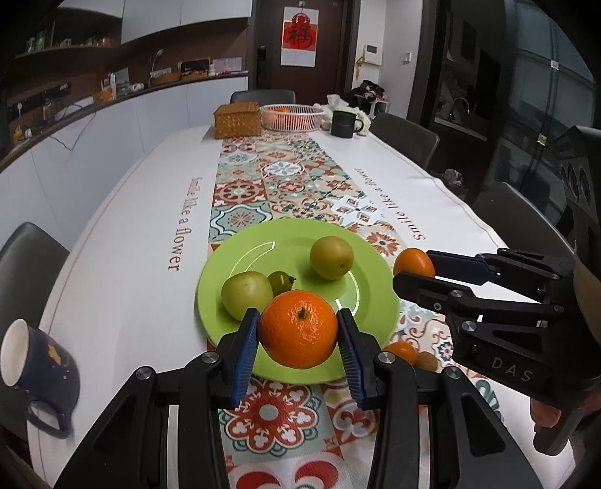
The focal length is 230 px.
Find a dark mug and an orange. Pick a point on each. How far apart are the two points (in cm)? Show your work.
Dark mug: at (343, 121), depth ≈ 70.2 cm
Orange: at (297, 325), depth ≈ 9.4 cm
Offset across the image ≈ 52.5 cm
Depth offset = 70.2 − 9.4 = 60.8 cm
Straight-line distance = √(offset across the image² + depth offset²) = √(52.5² + 60.8²) = 80.3 cm
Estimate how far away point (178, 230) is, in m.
0.33
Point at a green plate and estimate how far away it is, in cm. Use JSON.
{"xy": [268, 246], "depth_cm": 29.3}
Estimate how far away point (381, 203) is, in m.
0.41
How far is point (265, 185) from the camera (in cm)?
43.4
